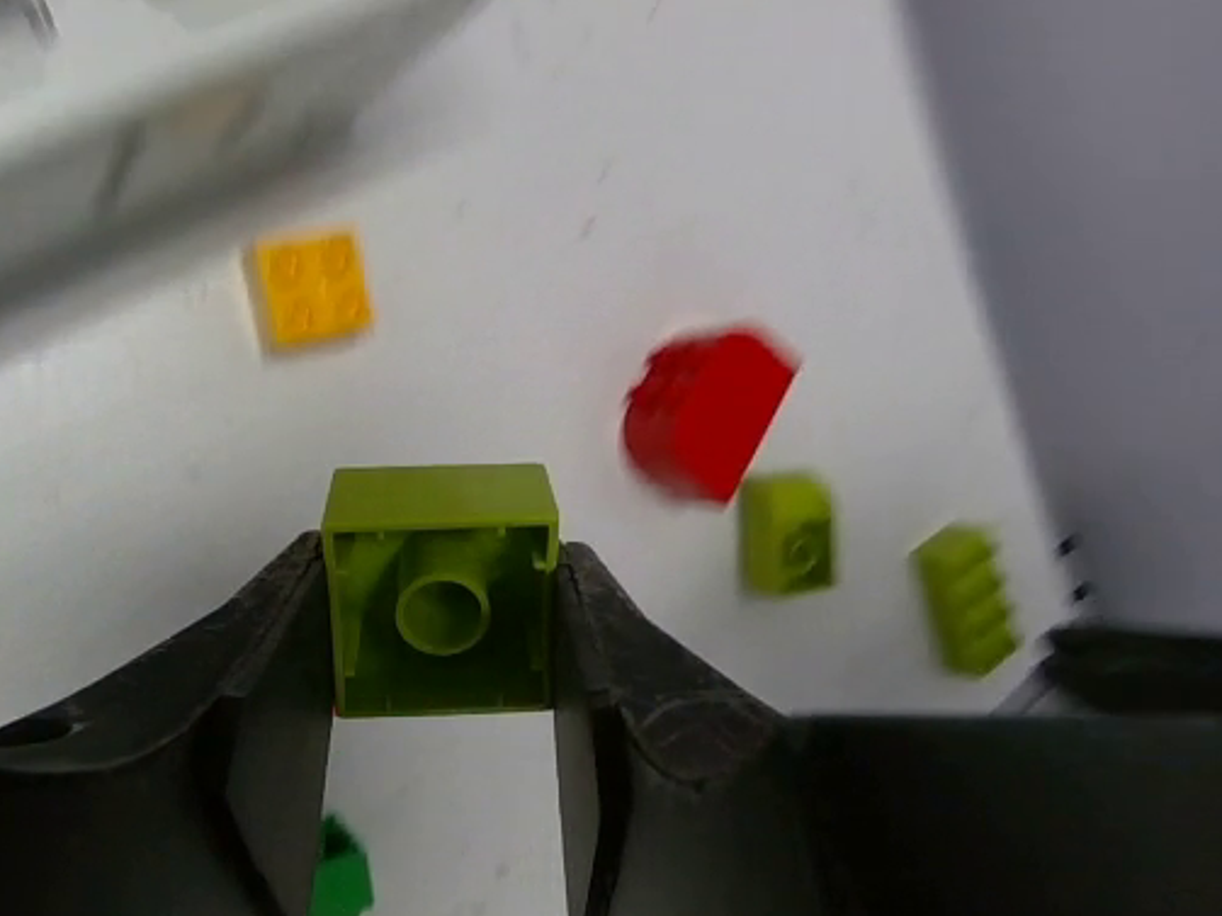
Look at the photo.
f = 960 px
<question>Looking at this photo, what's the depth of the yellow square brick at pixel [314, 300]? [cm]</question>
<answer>The depth is 28.6 centimetres.</answer>
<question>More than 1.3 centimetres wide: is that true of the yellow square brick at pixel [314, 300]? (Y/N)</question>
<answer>Y</answer>
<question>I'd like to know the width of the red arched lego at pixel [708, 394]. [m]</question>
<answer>I'd put it at 0.048 metres.</answer>
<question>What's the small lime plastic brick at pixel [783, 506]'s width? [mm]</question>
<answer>Close to 38 millimetres.</answer>
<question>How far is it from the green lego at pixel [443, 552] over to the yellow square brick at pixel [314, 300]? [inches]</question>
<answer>The distance is about 7.0 inches.</answer>
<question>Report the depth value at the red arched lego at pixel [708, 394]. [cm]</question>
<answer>34.0 centimetres, roughly.</answer>
